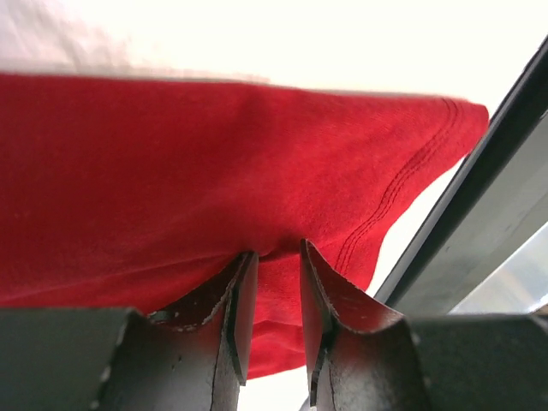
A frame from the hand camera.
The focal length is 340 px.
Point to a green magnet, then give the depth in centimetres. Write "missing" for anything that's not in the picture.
missing

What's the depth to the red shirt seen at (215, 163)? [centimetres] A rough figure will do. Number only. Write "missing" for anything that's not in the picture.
11

